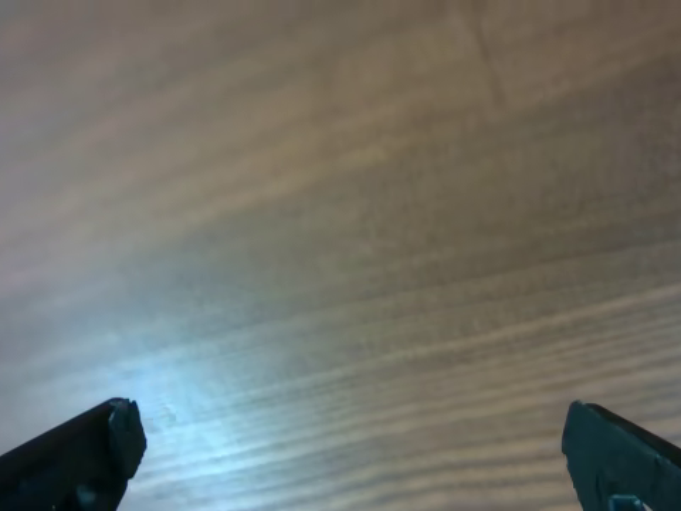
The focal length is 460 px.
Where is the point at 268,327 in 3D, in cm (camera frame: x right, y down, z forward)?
(-4.0, 4.0, 25.9)

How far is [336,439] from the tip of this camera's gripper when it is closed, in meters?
0.136

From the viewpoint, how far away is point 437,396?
21.1 centimetres

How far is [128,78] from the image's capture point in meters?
0.417

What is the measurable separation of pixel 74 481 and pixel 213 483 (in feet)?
0.579

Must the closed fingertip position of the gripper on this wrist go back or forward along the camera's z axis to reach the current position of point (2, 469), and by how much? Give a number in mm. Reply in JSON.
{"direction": "back", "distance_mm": 31}

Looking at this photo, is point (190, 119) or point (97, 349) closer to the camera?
point (97, 349)

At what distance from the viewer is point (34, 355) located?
317 mm

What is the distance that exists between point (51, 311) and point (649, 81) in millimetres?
400

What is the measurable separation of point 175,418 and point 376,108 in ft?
0.726

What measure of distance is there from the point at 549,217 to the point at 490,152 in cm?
5.2

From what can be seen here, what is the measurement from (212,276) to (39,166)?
24.1 cm

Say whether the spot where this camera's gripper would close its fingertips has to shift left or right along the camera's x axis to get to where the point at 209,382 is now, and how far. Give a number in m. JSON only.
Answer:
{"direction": "left", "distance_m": 0.075}

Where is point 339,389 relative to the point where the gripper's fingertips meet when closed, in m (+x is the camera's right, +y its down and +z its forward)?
(-0.003, 0.032, 0.135)

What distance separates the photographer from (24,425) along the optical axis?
0.294m

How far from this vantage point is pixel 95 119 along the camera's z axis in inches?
16.06

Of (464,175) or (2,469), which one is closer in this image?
(2,469)

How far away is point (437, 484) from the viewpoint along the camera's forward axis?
0.645 ft

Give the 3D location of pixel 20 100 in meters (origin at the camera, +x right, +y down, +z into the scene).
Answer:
(-0.326, -0.159, 0.474)

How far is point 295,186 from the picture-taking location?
0.293 m

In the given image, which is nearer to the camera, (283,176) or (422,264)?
(422,264)

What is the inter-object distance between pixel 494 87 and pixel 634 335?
0.159 meters

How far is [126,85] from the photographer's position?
1.354ft

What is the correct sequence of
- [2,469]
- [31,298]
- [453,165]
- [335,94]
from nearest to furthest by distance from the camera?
[2,469]
[453,165]
[335,94]
[31,298]

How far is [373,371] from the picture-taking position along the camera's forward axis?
0.227 metres

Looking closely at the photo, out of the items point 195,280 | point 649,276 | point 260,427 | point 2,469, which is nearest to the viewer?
point 2,469

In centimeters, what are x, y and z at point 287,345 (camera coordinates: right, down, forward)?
(-2.8, 4.9, 25.0)
